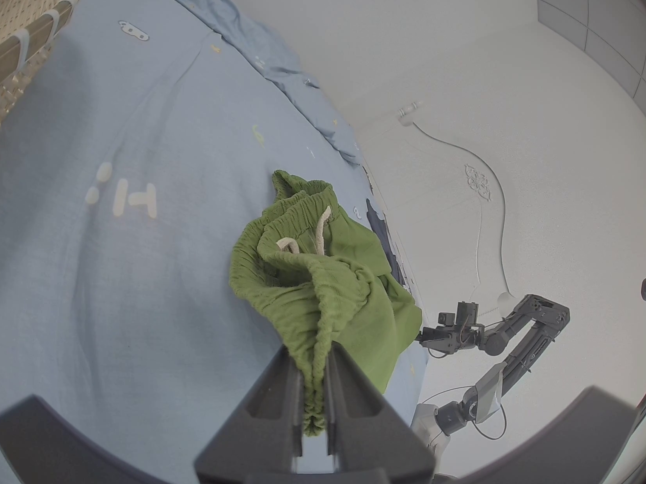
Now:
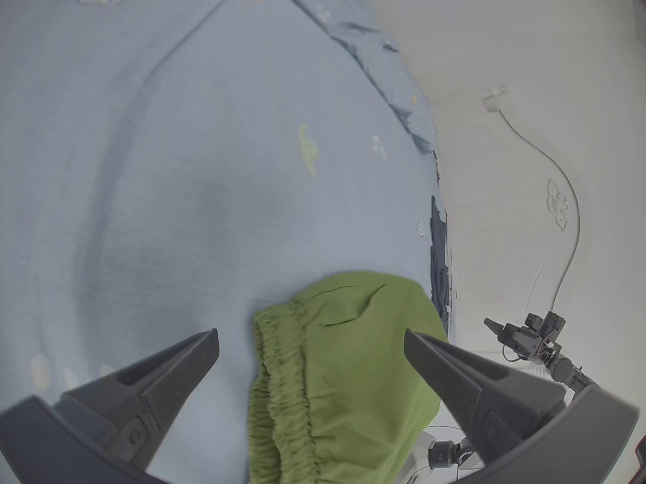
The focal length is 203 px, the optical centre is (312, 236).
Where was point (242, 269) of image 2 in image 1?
[229, 177]
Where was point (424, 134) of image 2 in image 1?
[349, 150]
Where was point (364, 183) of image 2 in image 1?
[299, 166]
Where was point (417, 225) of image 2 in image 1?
[353, 211]
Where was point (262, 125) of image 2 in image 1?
[232, 119]
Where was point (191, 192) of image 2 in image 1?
[201, 136]
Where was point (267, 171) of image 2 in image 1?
[237, 140]
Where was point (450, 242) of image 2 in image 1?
[394, 239]
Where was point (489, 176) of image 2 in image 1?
[414, 177]
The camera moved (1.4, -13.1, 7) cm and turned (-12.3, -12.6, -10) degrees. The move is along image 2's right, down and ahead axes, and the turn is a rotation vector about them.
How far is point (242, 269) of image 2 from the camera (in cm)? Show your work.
Same point in image 1: (229, 177)
Lens distortion: small
Corrected for the turn = (229, 177) rotated by (12.3, 12.6, 10) degrees = (288, 120)
Shift in y = 120 - 269 = -149 px
Pixels from centre = 120 - 236 = -116 px
Depth = (focal length * move down - pixels from centre * move ahead) / shift = (203 * (-13.1) - (-116) * 7) / (-149) = (-2659.3 - (-812)) / (-149) = -1847.3 / (-149) = 12.4 cm
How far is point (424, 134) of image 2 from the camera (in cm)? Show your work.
Same point in image 1: (349, 150)
Lens distortion: too large to triangulate
Estimated depth: about 59.6 cm
